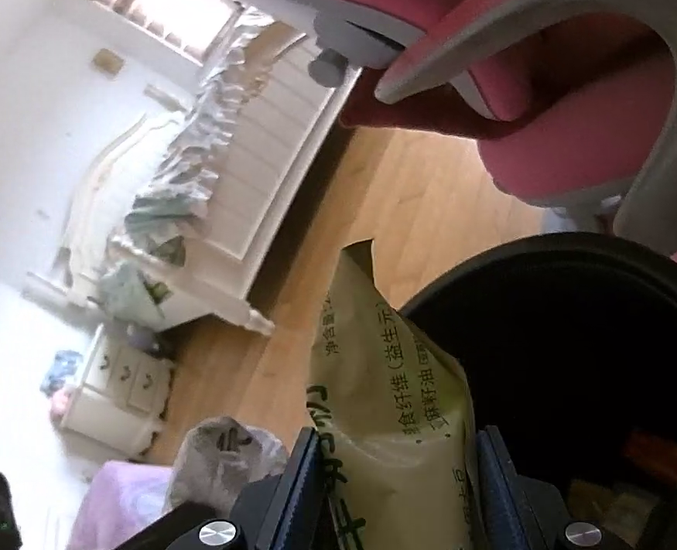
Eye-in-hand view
Query: What is the depth value of the surface at (19, 329)? (in meters)
Result: Maybe 2.86m.
Query: What's the depth of the surface at (7, 362) in this frame? (in meters)
Result: The surface at (7, 362) sits about 2.62m away.
Query: How far does the camera sit from the surface at (183, 360)? (in meters)
Result: That's 2.84m.
Query: what's the real distance the surface at (183, 360) to the surface at (7, 362)
(in meters)
Result: I'd say 1.29m.
